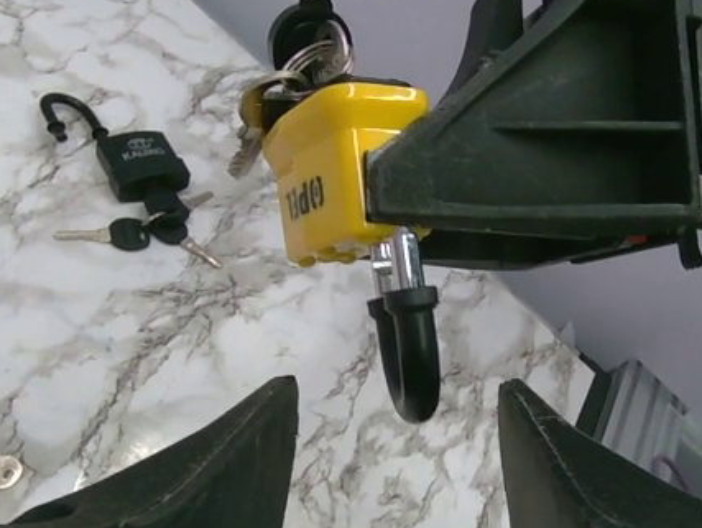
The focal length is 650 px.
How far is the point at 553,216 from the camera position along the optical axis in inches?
5.75

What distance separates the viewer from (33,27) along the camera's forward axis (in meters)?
0.583

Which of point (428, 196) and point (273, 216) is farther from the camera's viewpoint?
point (273, 216)

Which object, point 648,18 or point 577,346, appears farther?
point 577,346

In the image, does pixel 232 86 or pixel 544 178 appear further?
pixel 232 86

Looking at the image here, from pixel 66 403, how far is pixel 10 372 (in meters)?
0.037

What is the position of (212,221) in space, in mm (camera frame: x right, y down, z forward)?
(-112, -34, 551)

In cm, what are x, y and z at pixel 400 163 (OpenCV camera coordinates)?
(1.1, -2.1, 14.0)

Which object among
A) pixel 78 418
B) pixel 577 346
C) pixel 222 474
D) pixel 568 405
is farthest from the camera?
pixel 577 346

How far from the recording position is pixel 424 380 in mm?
123

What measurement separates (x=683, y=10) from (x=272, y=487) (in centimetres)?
14.8

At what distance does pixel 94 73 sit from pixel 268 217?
18.9cm

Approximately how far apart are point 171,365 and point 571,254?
33.4 cm

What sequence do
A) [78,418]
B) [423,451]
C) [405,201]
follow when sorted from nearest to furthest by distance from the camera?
[405,201] → [78,418] → [423,451]

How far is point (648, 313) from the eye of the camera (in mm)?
654

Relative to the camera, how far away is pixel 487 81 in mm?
150

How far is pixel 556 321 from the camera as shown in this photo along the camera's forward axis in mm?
717

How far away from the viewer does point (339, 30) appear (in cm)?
16.4

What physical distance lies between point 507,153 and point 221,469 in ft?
0.313

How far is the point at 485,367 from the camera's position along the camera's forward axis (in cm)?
59.7

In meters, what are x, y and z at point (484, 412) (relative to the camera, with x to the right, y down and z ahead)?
(0.120, 0.133, 0.565)

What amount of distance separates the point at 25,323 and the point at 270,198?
23.2 cm

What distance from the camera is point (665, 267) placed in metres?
0.619
